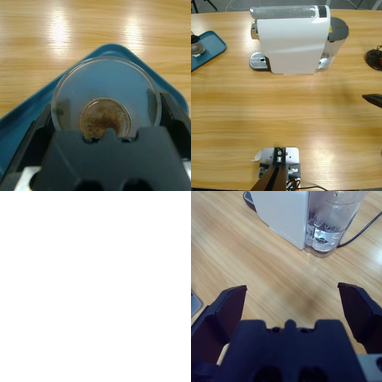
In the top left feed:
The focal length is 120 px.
So which is further, the blue tray near (x=8, y=134) or the surface at (x=45, y=27)?
Answer: surface at (x=45, y=27)
Tell me how far into the scene the surface at (x=22, y=74) sits, measured from the camera. Measure in metres. A rough figure will do.
Answer: 0.19
Estimate the distance from the camera to the surface at (x=53, y=32). Measure in metres. A rough figure will do.
Answer: 0.22
How far into the scene is the surface at (x=6, y=164), counting from the camera? Measure in metres. A rough figure will do.
Answer: 0.14
Quick one: depth of the surface at (x=101, y=22)? Measure in metres. A rough figure will do.
Answer: 0.24
Checking: how far is the blue tray near (x=8, y=134) from the surface at (x=22, y=74)? Measure in metres. A rough figure will do.
Answer: 0.08
Say the depth of the surface at (x=4, y=82). Measure in metres. A rough figure will do.
Answer: 0.18
I'd like the distance from the camera to the surface at (x=123, y=51). Measure in metres. A rough figure will do.
Answer: 0.20
